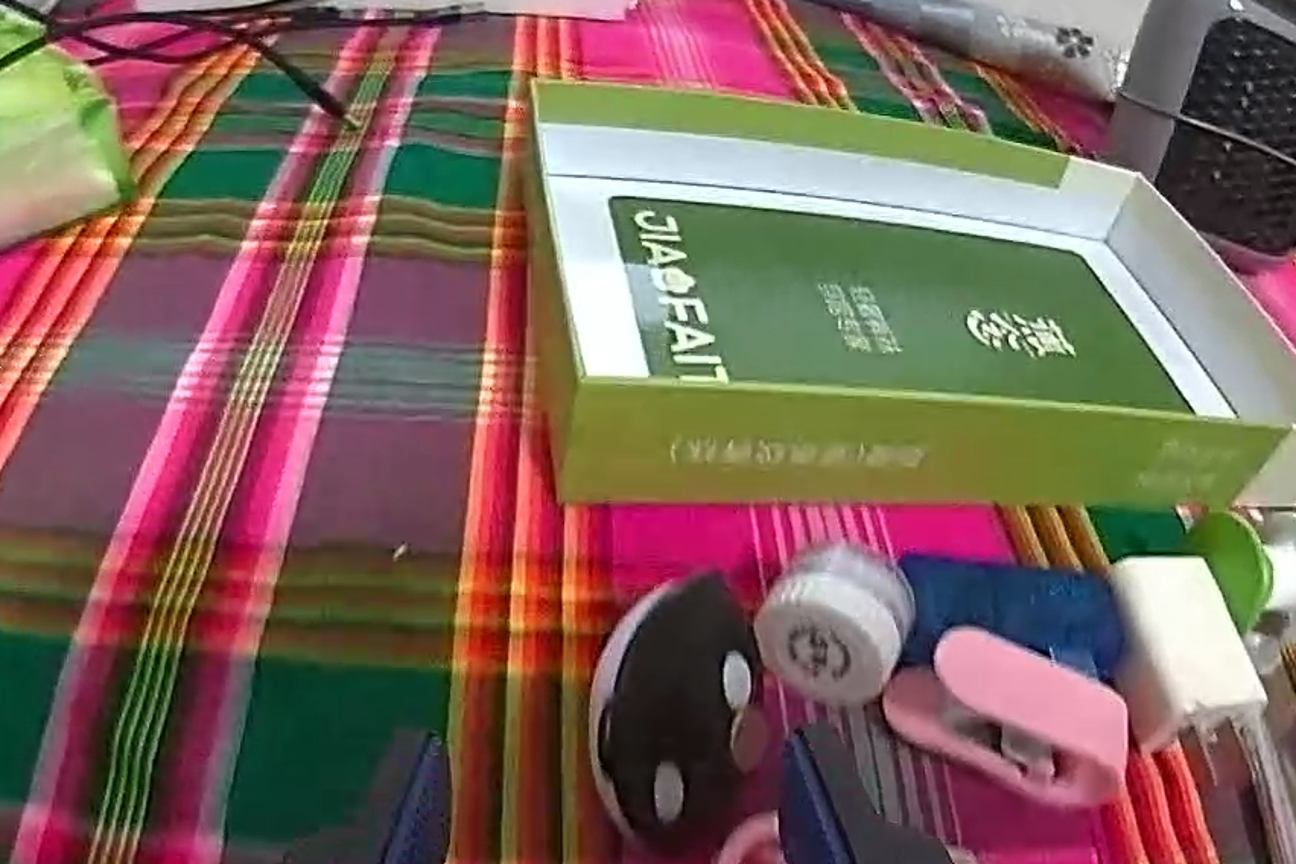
1. Viewed in portrait after an anticlockwise quarter-turn, does the open green box at [902, 306] lie toward the top or bottom?
top
2. Would choosing the white plug be an error if the request was for whichever of the white plug and the white round cap at [829, 641] is further left in the image?
yes
3. If the frame stays fixed, which way must the picture move to put the blue block at [1024, 610] in the centre, left or right?
left
4. Which direction, left or right, would you tug the white plug to get it farther from the middle of the image?
right
5. If this photo were printed across a two-page spread, which page would the blue block at [1024, 610] be on, left or right?
right
